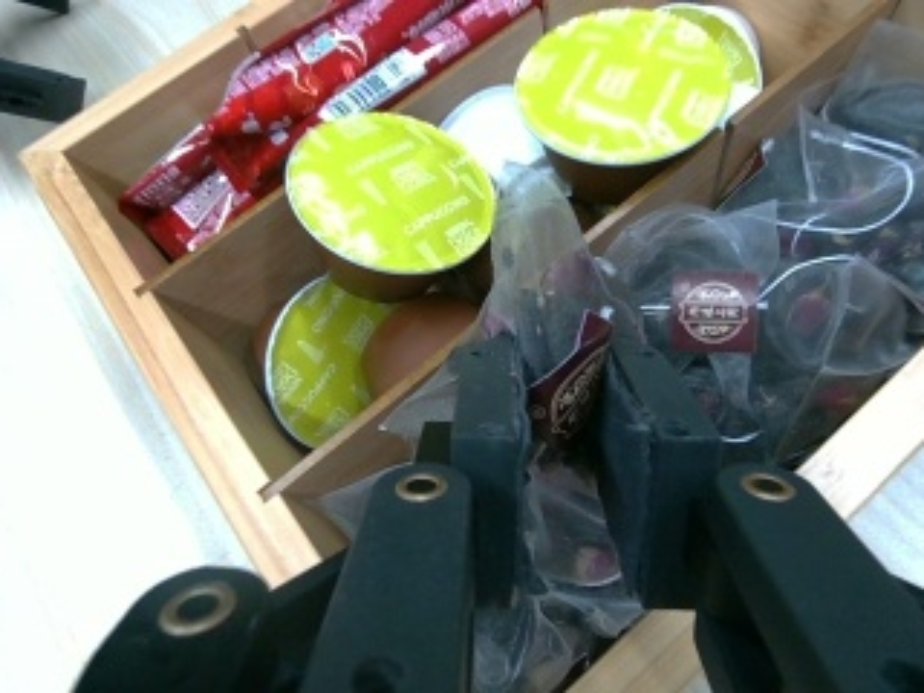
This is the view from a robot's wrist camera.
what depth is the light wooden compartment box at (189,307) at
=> 173 mm.
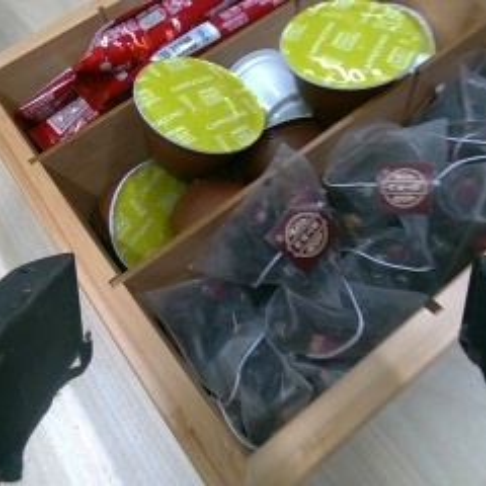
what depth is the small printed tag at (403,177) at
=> 166 mm.
